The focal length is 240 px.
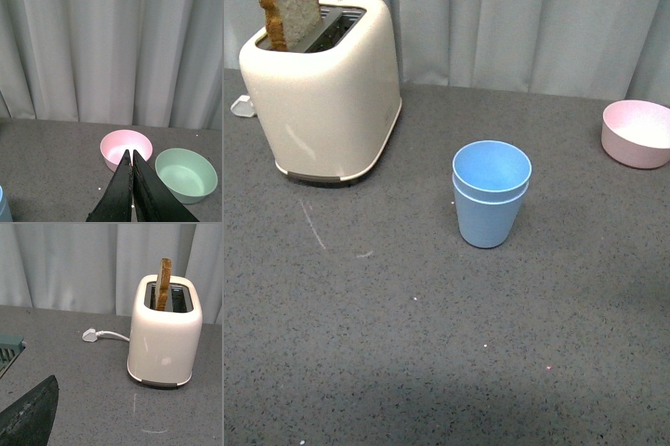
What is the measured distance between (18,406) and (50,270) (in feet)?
2.317

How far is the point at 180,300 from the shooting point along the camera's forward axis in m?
0.536

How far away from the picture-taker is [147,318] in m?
0.412

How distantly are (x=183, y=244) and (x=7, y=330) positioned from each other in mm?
539

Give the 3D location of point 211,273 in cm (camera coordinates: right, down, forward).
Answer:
(27.9, -17.0, 63.9)

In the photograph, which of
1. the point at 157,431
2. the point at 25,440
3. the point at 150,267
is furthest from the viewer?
the point at 150,267

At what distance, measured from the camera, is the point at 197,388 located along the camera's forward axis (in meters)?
0.483

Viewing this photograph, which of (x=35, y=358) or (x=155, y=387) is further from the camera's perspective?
(x=35, y=358)

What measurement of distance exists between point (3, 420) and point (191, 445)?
0.380m

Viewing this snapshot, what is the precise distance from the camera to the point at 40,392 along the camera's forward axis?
0.287 feet

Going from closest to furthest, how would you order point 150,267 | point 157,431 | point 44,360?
point 157,431, point 44,360, point 150,267

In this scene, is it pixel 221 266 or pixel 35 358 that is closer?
pixel 35 358

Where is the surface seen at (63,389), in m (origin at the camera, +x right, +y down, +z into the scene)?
(-0.095, 0.111, 0.490)

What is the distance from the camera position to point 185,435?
15.46 inches

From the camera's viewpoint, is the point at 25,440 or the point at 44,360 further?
the point at 44,360

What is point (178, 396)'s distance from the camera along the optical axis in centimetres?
46.7

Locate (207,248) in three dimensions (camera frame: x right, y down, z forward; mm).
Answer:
(251, -224, 599)

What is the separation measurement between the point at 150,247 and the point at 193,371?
1.119 feet

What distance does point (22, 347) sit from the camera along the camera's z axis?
2.079 ft

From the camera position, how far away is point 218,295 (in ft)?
2.203

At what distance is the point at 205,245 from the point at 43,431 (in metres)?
0.632

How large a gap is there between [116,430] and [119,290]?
1.415 ft

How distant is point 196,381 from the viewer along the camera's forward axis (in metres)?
0.503
